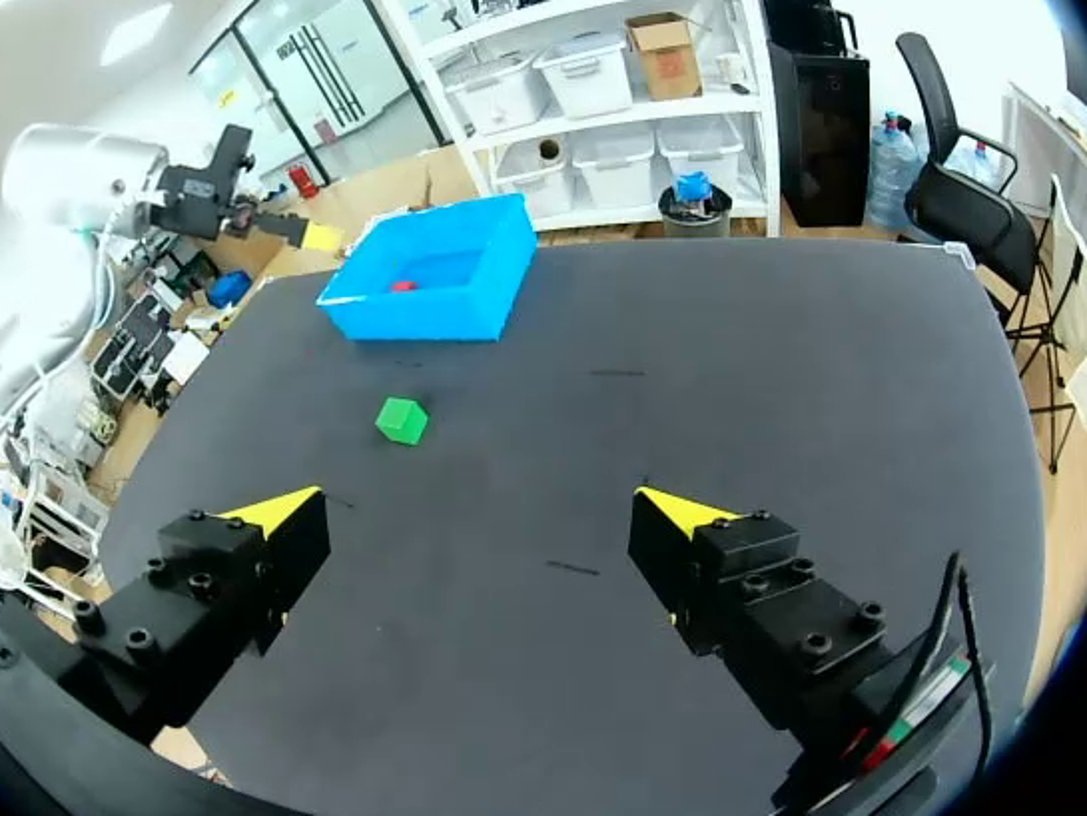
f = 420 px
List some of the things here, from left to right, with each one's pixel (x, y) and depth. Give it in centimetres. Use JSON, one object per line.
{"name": "green cube", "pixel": [399, 419], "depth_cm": 35.5}
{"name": "blue plastic box", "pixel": [455, 272], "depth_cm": 52.3}
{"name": "white storage bin", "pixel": [505, 92], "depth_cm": 124.9}
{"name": "white storage bin", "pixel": [547, 186], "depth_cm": 153.5}
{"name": "white storage bin", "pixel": [587, 76], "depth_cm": 108.7}
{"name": "white storage bin", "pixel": [615, 162], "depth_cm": 136.1}
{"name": "white metal shelf", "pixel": [645, 108], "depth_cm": 112.5}
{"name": "cardboard box", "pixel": [663, 42], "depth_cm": 93.7}
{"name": "trash can", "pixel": [677, 222], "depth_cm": 122.0}
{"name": "white storage bin", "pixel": [711, 144], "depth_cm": 127.9}
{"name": "white metal shelf", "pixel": [748, 198], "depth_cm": 127.8}

